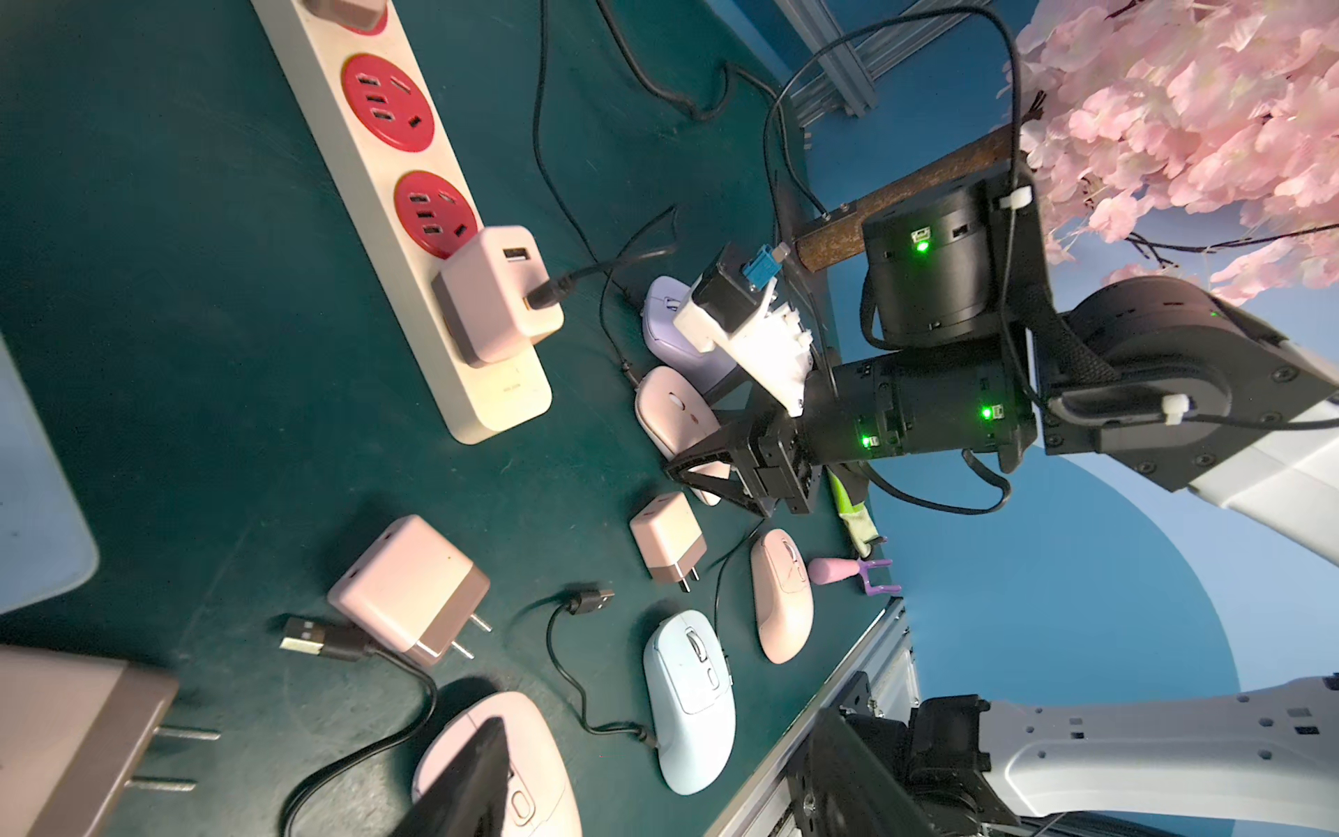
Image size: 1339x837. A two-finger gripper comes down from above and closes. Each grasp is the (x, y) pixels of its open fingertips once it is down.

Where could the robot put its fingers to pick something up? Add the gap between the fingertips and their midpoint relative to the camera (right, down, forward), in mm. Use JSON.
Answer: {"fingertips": [[519, 627], [617, 590]], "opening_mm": 68, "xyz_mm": [-48, 79, 262]}

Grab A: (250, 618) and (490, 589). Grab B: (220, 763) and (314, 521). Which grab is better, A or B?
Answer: A

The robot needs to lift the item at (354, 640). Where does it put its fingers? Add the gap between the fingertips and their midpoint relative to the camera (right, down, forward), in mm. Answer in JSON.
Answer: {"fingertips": [[384, 697], [439, 502]], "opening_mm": 75, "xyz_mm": [-105, 54, 199]}

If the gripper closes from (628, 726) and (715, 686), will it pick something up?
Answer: Yes

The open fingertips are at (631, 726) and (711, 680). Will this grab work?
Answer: Yes

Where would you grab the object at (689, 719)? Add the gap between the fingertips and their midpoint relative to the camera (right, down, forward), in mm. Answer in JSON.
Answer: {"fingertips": [[633, 711], [696, 591]], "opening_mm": 87, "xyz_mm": [5, 116, 305]}

